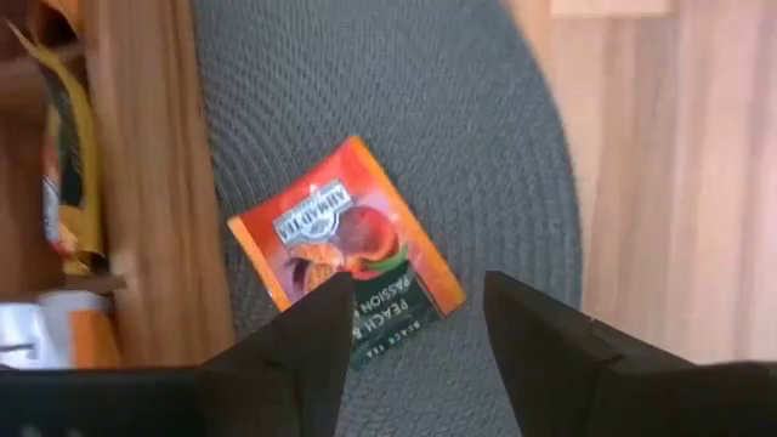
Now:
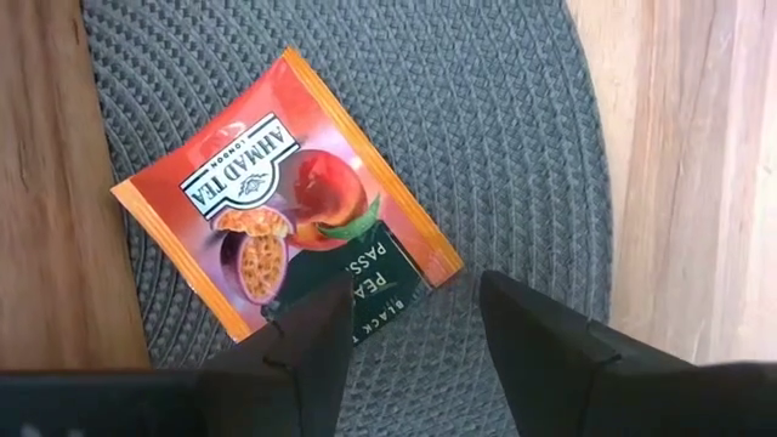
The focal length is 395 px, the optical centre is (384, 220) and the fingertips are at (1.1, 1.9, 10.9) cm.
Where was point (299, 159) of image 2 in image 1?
[353, 212]
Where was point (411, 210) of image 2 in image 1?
[429, 252]
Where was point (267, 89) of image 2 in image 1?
[336, 162]
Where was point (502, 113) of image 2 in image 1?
[500, 176]
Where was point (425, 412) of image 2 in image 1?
[433, 398]
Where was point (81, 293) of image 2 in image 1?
[200, 294]
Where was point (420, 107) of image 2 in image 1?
[439, 170]
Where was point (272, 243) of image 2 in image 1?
[328, 269]
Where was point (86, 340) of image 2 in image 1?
[204, 327]
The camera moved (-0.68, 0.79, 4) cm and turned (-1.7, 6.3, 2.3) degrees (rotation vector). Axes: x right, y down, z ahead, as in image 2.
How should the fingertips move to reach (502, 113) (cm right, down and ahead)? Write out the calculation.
In image 1: (500, 176)
Lens distortion: small
Corrected for the turn = (500, 176) rotated by (1.7, -6.3, -2.3) degrees = (452, 162)
Disparity in x = 452 - 502 = -50 px
Pixels from centre = 452 - 384 = 68 px
Depth = (focal length · move right - pixels from centre · move ahead) / disparity = (395 · (-0.68) - 68 · 4) / (-50) = (-268.6 - 272) / (-50) = -540.6 / (-50) = 10.8 cm
Right of the camera = (x - centre x) · depth / focal length = (502 - 384) · 10.8 / 395 = 3.2 cm
Down from the camera = (y - centre y) · depth / focal length = (113 - 220) · 10.8 / 395 = -2.9 cm
From the fingertips = (right, down, depth) - fingertips = (3.2, -2.9, 10.8) - (1.1, 1.9, 10.9) = (2.1, -4.8, -0.1) cm
Would closing now pinch that exact spot? no
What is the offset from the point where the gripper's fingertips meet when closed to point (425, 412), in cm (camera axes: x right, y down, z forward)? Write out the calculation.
In image 1: (433, 398)
Lens distortion: small
Corrected for the turn = (433, 398) rotated by (1.7, -6.3, -2.3) degrees = (396, 381)
Disparity in y = 381 - 412 = -31 px
Pixels from centre = 381 - 220 = 161 px
Depth = (focal length · move down - pixels from centre · move ahead) / disparity = (395 · 0.79 - 161 · 4) / (-31) = (312.05 - 644) / (-31) = -331.95 / (-31) = 10.7 cm
Right of the camera = (x - centre x) · depth / focal length = (425 - 384) · 10.7 / 395 = 1.1 cm
Down from the camera = (y - centre y) · depth / focal length = (412 - 220) · 10.7 / 395 = 5.2 cm
From the fingertips = (right, down, depth) - fingertips = (1.1, 5.2, 10.7) - (1.1, 1.9, 10.9) = (0.0, 3.3, -0.2) cm
Would closing now pinch that exact spot? no
